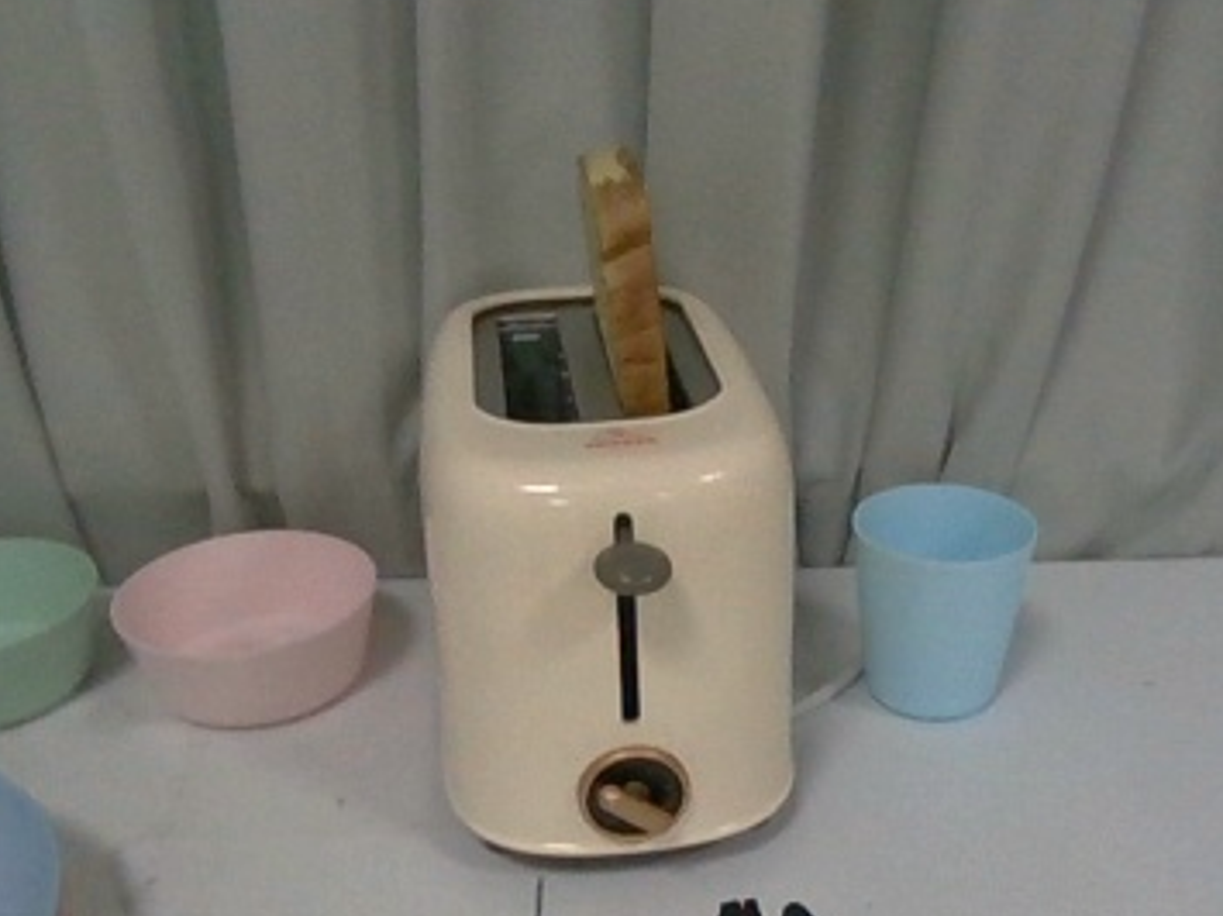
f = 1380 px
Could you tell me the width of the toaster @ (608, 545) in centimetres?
12.3

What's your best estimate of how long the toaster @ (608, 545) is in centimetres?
19.5

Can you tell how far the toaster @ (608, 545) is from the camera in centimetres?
43.9

